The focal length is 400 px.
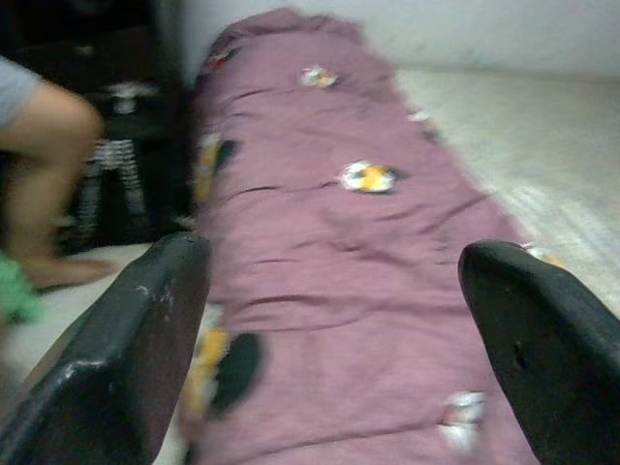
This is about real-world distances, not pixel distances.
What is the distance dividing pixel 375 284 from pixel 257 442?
0.238 meters

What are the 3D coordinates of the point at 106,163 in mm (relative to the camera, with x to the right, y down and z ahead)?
(-488, -165, 933)

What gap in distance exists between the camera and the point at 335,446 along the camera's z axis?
0.362 m

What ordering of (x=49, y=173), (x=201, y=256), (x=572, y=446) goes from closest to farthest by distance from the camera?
1. (x=572, y=446)
2. (x=201, y=256)
3. (x=49, y=173)

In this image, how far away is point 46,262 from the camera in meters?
0.880

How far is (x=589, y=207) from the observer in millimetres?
773

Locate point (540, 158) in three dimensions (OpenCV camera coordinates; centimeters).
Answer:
(53.6, -17.4, 91.6)

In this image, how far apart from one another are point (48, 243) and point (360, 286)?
730 mm

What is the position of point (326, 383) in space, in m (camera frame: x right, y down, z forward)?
(0.016, 0.158, 0.412)

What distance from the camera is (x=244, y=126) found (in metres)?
0.833

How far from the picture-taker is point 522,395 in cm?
7.5

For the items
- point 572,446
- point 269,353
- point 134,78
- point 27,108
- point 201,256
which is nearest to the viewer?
point 572,446

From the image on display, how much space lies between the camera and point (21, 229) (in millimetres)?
819

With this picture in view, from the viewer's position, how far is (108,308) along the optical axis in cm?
6.3

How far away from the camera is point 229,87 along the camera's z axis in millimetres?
957

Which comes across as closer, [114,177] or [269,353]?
[269,353]

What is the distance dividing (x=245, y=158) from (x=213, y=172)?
0.244 ft

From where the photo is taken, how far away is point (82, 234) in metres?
0.997

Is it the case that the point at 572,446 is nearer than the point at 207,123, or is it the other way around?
the point at 572,446

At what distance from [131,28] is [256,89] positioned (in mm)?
293

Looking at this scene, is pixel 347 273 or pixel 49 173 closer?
pixel 347 273

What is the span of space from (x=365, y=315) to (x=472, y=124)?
30.04 inches
